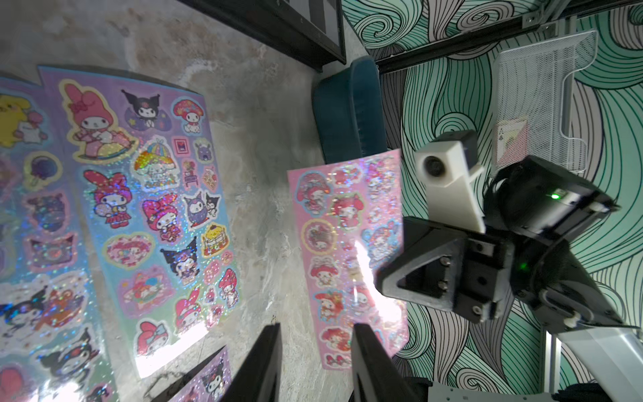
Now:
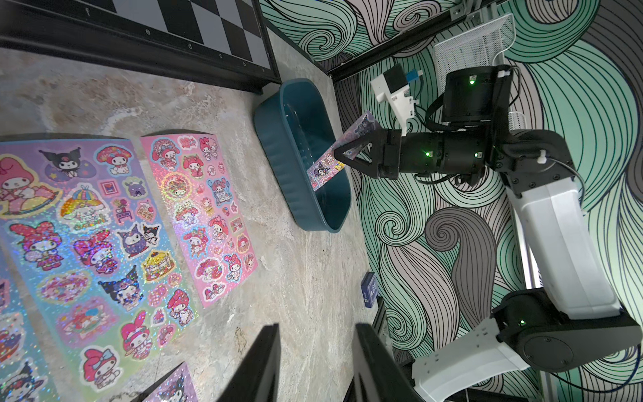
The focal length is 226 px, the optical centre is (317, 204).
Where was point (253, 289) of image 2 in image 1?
[290, 278]
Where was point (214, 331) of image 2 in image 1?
[254, 317]
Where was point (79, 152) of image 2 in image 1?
[158, 99]
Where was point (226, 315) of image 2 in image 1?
[265, 302]
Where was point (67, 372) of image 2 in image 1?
[122, 343]
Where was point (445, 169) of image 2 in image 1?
moved
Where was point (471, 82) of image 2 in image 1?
moved
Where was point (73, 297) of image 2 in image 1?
[135, 262]
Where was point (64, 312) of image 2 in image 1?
[125, 277]
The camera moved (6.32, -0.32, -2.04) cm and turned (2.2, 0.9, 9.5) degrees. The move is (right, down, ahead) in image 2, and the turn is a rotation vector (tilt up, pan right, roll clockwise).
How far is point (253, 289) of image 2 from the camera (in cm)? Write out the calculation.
In image 1: (290, 278)
Lens distortion: small
Corrected for the turn = (290, 278) rotated by (-2.2, -0.9, -9.5) degrees = (300, 292)
Shift in x = 300 − 253 = 47 px
Pixels from centre = 300 − 317 = -17 px
Depth = (focal length × move right − pixels from centre × move ahead) / shift = (226 × 6.32 − (-17) × (-2.04)) / 47 = (1428.32 − 34.68) / 47 = 1393.64 / 47 = 29.7 cm
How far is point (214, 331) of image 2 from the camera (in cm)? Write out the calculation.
In image 1: (254, 317)
Lens distortion: small, but non-square pixels can throw off triangulation
Depth ≈ 24.3 cm
